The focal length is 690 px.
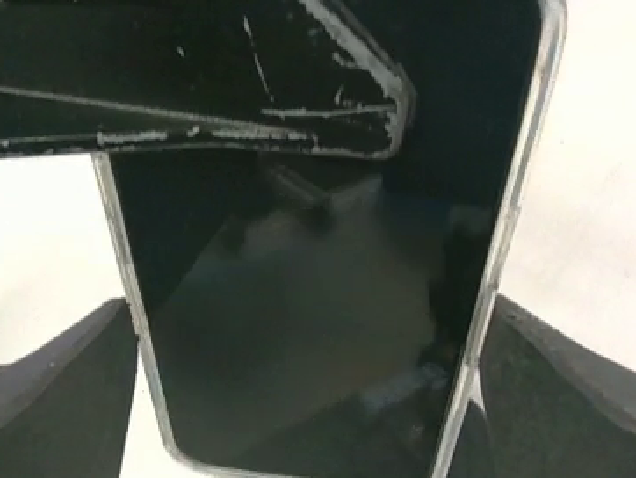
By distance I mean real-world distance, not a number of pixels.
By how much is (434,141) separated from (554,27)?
0.03 m

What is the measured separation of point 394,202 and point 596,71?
48.8 centimetres

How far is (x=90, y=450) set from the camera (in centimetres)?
11.4

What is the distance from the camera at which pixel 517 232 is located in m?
0.48

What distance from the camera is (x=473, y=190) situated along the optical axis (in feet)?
0.39

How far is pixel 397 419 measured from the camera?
0.16 metres

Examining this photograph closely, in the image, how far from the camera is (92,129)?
105mm

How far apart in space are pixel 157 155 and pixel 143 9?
30 millimetres

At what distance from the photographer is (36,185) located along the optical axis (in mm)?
673

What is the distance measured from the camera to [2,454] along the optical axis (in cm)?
8.3

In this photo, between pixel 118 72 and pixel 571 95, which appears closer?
pixel 118 72

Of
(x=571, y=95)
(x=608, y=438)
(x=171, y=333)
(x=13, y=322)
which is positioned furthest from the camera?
(x=13, y=322)

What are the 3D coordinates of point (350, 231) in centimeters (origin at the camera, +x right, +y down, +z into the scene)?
(0.6, -0.1, 12.6)

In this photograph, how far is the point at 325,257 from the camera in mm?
131

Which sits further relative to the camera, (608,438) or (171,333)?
(171,333)

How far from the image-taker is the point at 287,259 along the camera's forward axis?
0.433 ft

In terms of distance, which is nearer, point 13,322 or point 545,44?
point 545,44

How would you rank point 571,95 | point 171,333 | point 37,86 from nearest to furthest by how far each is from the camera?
point 37,86, point 171,333, point 571,95

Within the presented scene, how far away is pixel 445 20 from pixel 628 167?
0.44 metres

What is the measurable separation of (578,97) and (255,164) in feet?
1.57

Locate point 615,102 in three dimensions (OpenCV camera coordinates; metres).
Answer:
(0.228, -0.104, 0.522)

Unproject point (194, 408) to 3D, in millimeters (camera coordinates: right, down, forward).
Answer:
(-30, 41, 165)
